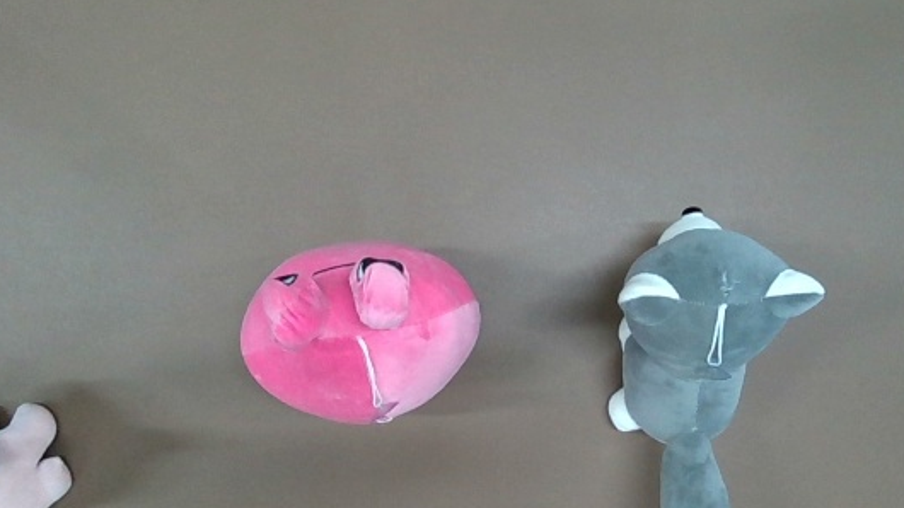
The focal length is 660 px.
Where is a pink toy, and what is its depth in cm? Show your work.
Pixel: (365, 340)
Edge pixels: (250, 304), (467, 358)
Apparent span = sqrt((467 - 250)^2 + (358 - 304)^2) = 224 px
Physical span ≈ 17.2 cm
Distance from the camera = focal length * physical span / apparent span = 660 * 17.2 / 224 = 50.7 cm
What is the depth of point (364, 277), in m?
0.435
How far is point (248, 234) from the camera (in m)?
0.609
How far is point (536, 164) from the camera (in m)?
0.598
